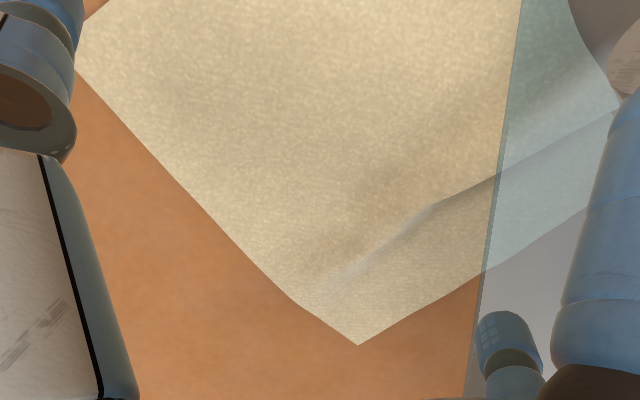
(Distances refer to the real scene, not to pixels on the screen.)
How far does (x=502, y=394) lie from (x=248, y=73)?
0.150 meters

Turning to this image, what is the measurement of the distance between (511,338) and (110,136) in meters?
0.183

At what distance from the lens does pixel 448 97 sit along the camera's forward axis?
203mm

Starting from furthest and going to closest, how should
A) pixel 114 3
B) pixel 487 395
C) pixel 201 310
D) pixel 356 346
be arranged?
pixel 356 346 > pixel 201 310 > pixel 114 3 > pixel 487 395

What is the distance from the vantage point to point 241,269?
0.830 feet

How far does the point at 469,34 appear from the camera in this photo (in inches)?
7.48

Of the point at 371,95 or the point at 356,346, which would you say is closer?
the point at 371,95

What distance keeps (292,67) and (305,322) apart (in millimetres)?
149

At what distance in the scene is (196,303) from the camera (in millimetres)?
265

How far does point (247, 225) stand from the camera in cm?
23.6

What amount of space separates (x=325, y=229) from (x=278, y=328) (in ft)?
0.253

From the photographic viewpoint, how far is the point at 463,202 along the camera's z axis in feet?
0.765

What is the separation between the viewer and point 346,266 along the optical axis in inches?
9.47

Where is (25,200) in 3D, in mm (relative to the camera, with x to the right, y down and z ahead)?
(-38, 0, 62)

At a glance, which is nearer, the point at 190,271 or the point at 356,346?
the point at 190,271

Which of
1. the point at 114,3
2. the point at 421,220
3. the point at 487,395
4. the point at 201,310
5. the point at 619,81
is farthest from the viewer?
the point at 201,310

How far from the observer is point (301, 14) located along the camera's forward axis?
0.604 feet

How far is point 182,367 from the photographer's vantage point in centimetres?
29.4

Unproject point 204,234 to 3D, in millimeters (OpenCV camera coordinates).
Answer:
(-58, 17, 240)

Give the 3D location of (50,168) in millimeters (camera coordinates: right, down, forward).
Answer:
(-39, -5, 69)

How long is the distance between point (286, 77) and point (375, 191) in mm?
68

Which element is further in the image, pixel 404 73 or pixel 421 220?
pixel 421 220

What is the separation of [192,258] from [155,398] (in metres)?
0.123
